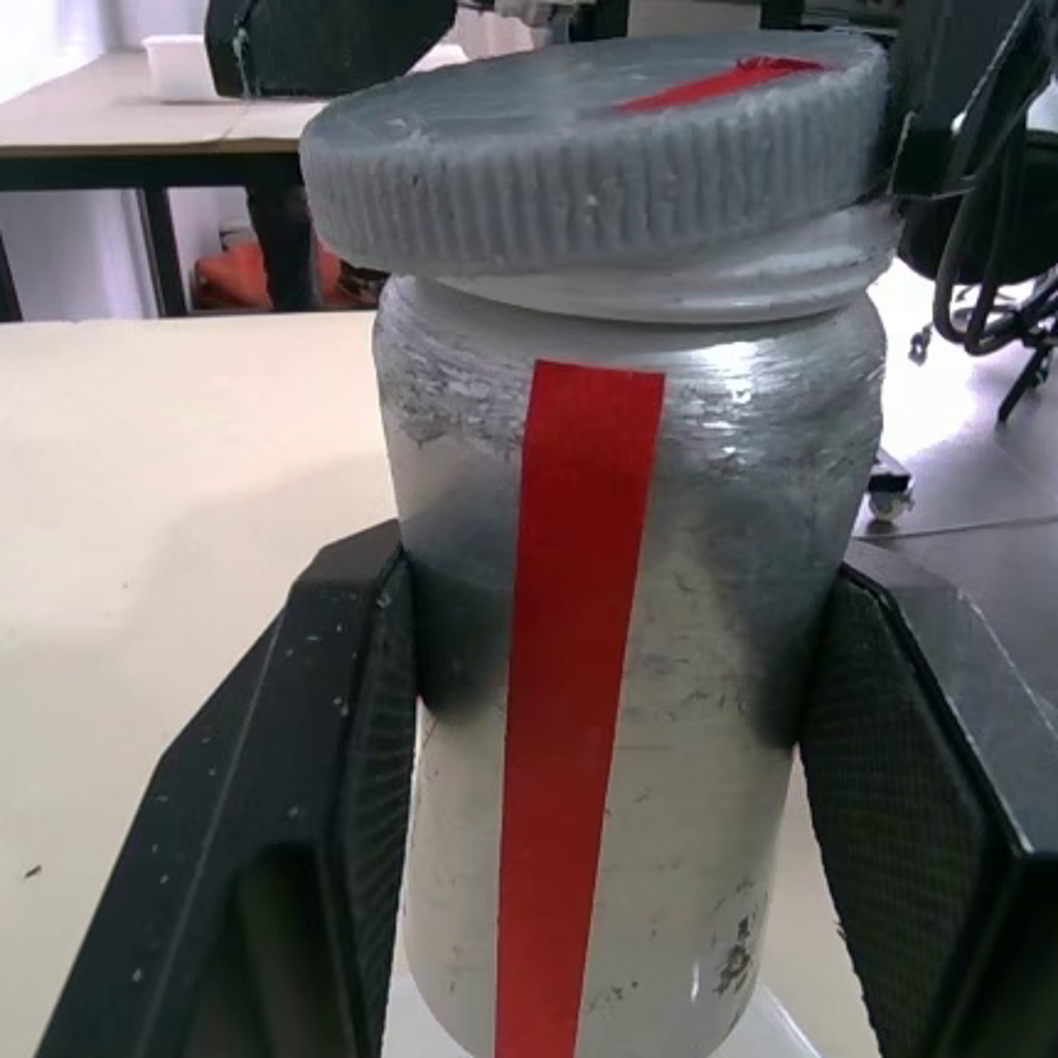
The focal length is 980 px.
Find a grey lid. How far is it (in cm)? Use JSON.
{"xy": [618, 151], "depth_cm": 6.0}
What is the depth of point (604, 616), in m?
0.076
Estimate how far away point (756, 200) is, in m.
0.063
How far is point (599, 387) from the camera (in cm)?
6.8
